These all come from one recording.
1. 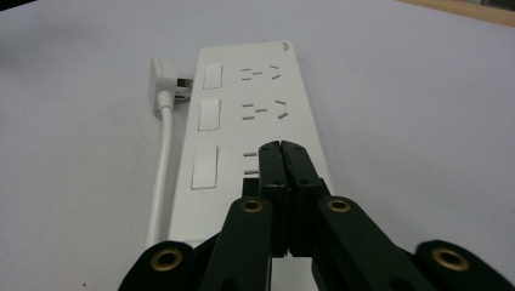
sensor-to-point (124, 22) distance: 34.7 cm
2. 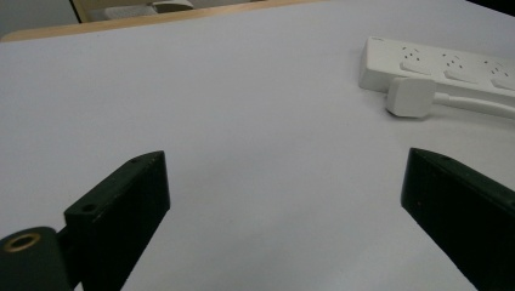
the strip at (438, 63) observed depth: 28.5 cm
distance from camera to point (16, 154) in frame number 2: 20.4 cm
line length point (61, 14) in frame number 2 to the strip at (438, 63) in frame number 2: 139.0 cm
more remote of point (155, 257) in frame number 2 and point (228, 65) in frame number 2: Point (228, 65) in frame number 2
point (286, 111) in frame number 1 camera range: 17.8 cm
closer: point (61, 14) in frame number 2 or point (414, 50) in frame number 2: Point (414, 50) in frame number 2
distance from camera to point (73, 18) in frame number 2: 113.4 cm
